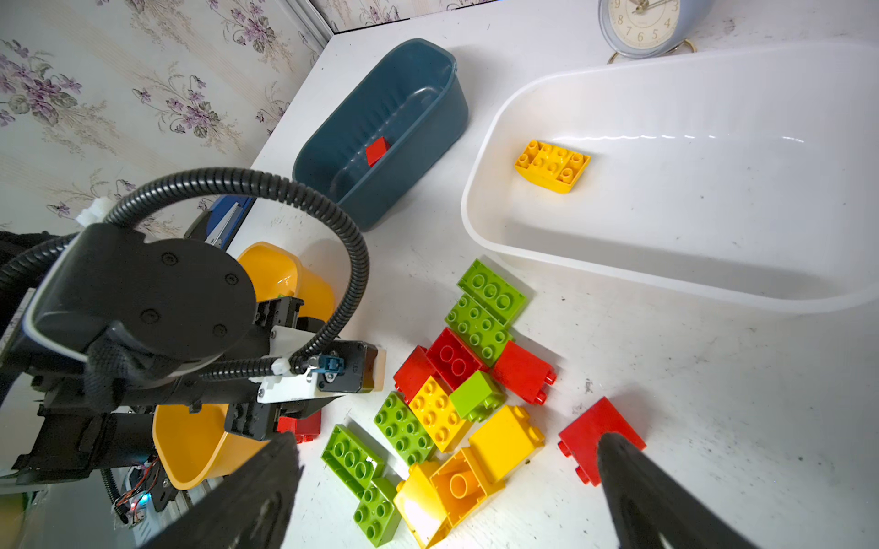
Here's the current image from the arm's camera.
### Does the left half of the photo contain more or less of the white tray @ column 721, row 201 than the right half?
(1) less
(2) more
(1)

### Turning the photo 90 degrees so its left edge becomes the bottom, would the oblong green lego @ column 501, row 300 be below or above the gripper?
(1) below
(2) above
(2)

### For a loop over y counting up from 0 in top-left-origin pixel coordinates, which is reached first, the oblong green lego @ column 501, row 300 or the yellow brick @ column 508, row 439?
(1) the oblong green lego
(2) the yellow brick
(1)

